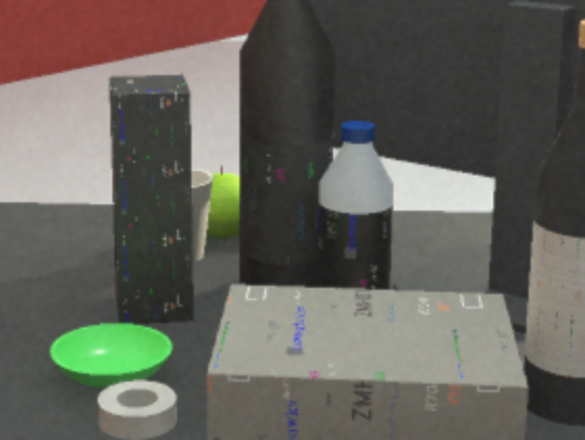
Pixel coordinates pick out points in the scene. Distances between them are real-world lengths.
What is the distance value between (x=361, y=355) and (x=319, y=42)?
0.320 m

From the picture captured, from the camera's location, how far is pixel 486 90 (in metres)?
1.196

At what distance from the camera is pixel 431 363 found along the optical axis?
3.104ft

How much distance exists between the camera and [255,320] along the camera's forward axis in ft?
3.335

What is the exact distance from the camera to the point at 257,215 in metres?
1.184

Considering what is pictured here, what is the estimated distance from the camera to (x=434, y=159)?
1247 millimetres

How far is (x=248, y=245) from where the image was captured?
47.32 inches

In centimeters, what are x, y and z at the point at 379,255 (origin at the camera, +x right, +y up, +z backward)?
(7.8, -3.1, -114.9)

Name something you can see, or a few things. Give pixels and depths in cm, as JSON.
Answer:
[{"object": "bottle", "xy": [284, 134], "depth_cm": 115.0}, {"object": "bowl", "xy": [111, 353], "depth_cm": 108.2}]

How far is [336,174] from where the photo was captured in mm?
1134

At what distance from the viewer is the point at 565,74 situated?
3.717ft

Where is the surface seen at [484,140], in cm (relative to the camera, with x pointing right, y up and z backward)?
(18.0, 7.5, -121.1)
